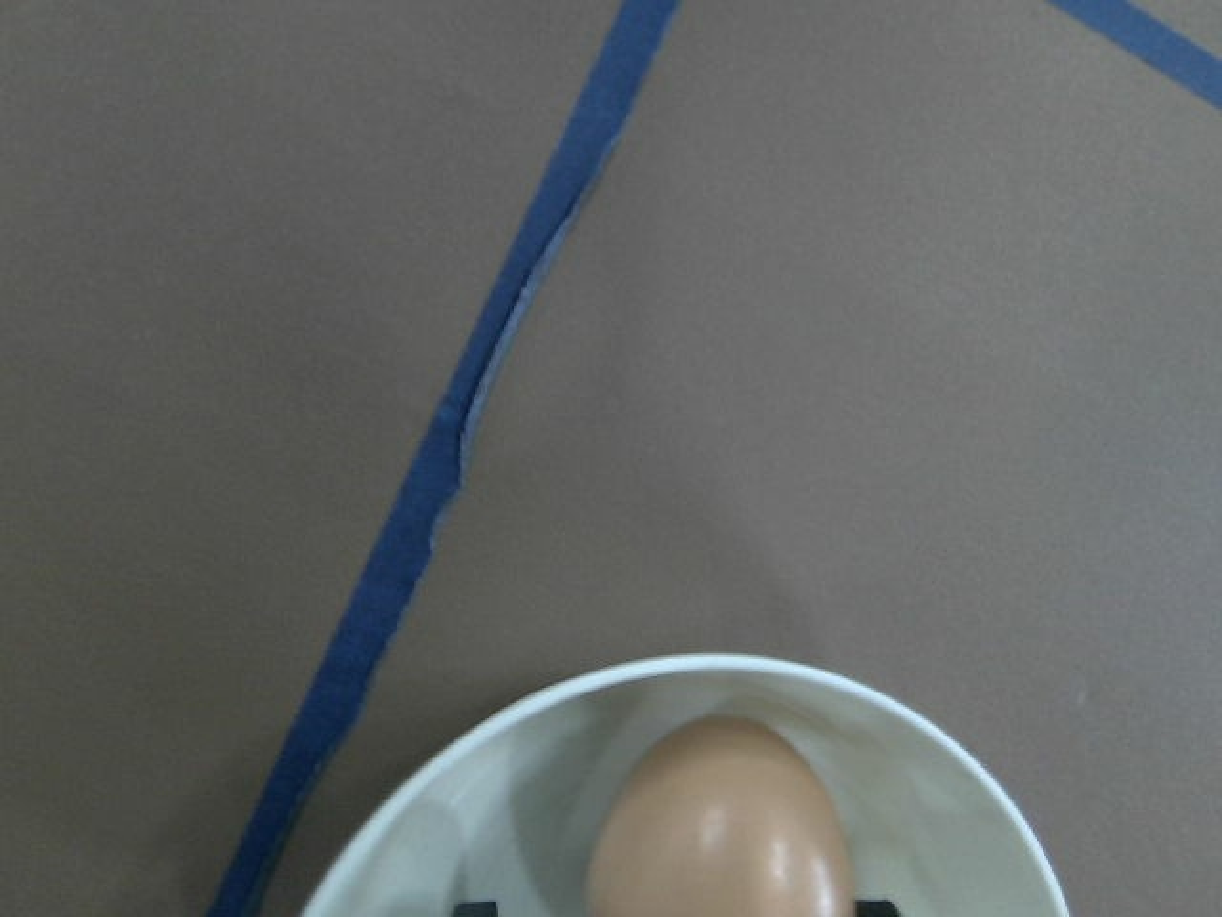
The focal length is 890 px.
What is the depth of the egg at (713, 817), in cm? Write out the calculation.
True span ≈ 4.1 cm
Edge pixels: (610, 817), (837, 817)
Span in pixels = 837 - 610 = 227 px
Distance = focal length * true span / span in pixels = 890 * 4.1 / 227 = 16.1 cm
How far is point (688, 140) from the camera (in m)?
0.175
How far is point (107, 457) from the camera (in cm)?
15.5
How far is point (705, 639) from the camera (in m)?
0.175
